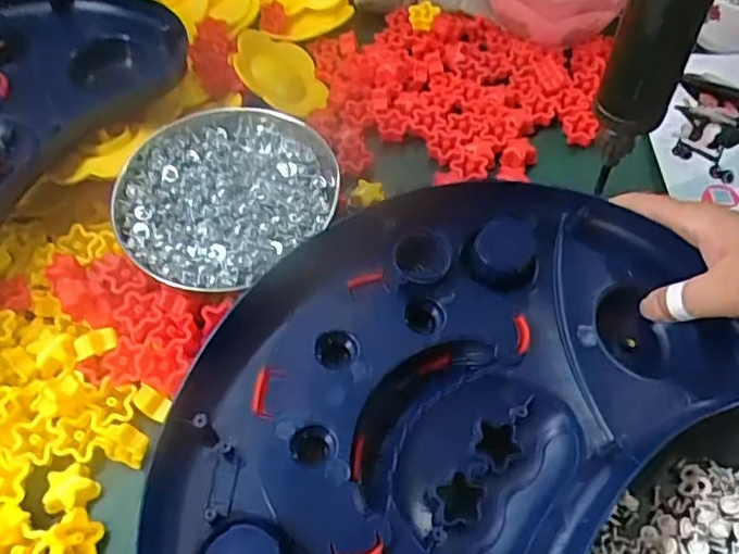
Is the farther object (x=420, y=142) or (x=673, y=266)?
(x=420, y=142)

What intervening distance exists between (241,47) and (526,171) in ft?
0.729

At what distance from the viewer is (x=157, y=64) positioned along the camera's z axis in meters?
0.435

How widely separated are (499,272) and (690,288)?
0.098 meters

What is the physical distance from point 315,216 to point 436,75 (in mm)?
178

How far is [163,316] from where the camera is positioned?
351 millimetres

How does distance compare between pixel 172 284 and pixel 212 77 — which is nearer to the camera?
pixel 172 284

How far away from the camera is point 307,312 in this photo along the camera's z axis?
326 mm

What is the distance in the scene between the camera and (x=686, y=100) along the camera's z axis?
1.591 ft

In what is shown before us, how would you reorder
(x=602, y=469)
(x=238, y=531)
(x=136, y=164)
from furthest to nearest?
1. (x=136, y=164)
2. (x=602, y=469)
3. (x=238, y=531)

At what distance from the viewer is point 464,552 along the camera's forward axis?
280mm

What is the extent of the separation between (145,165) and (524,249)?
0.232m

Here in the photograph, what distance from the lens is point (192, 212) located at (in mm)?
370

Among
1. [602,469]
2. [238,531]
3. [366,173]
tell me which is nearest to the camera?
[238,531]

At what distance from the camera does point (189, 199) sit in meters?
0.375

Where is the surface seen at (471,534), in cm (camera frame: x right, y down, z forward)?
(4.6, 11.8, 28.7)

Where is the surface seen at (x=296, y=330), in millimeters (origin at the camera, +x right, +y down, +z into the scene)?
(-38, 28, 321)

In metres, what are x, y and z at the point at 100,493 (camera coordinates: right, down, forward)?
(-0.139, 0.112, 0.324)

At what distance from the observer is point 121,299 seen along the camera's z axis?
0.355 metres

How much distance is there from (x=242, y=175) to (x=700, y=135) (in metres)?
0.338

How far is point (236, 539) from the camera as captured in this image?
0.257m

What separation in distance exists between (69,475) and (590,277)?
29.9 centimetres

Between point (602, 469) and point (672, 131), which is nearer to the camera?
point (602, 469)
